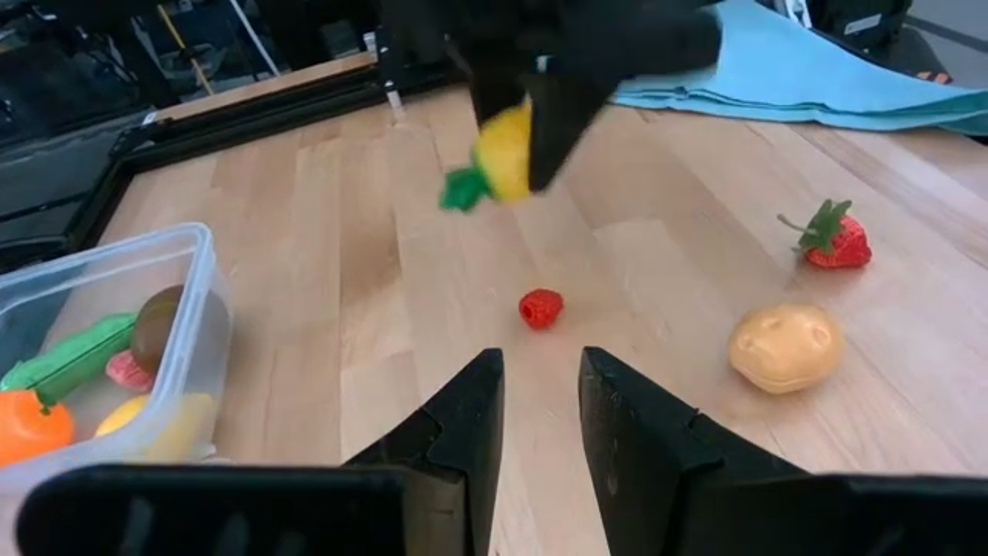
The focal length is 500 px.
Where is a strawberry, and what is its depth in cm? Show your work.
Position in the image: (835, 247)
Edges: (818, 212), (835, 267)
Span in the image = √((835 - 818)² + (267 - 212)²) = 58 px
True span ≈ 3.3 cm
Distance from the camera = focal length × true span / span in the image = 500 × 3.3 / 58 = 28.4 cm
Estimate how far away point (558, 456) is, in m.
0.248
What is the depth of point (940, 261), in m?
0.285
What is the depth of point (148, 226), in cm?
47.2
